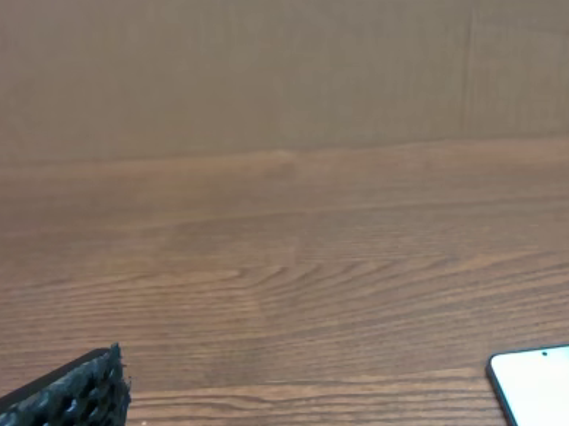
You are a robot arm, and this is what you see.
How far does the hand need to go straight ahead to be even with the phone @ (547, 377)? 14.2 centimeters
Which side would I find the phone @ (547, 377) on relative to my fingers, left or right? Right
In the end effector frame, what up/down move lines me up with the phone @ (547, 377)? Down: 14.6 centimeters
